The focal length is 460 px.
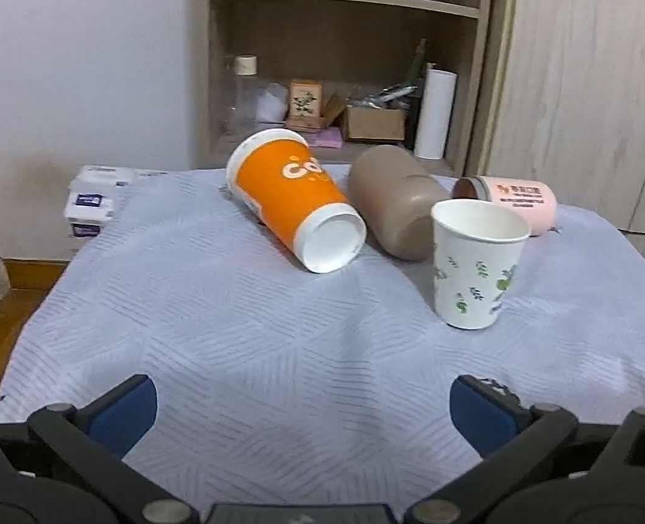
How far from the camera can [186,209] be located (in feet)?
1.473

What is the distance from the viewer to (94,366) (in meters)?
0.262

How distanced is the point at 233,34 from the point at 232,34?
19 millimetres

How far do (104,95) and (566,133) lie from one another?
1.086 metres

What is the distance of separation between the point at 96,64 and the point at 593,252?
116.0cm

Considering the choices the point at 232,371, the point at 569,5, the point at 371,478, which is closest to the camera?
the point at 371,478

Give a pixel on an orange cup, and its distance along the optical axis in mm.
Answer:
[293,196], 367 mm

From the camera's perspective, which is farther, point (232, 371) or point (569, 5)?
point (569, 5)

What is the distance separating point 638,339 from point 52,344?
468mm

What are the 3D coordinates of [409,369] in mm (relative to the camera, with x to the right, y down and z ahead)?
(57, 70, 291)

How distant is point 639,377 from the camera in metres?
0.289

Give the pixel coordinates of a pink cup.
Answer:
(514, 199)

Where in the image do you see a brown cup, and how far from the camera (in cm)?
(395, 199), 37.1 cm

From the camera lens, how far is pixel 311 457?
22.9cm

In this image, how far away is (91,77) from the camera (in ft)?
3.367

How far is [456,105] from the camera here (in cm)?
81.7

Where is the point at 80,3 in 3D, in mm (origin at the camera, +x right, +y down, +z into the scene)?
(-604, -664, 912)

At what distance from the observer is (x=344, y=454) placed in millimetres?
233

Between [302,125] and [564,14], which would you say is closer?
[564,14]

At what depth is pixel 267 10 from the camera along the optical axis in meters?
0.896

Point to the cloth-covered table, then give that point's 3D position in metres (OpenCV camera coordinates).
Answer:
(262, 353), at (-0.039, 0.059, 0.294)
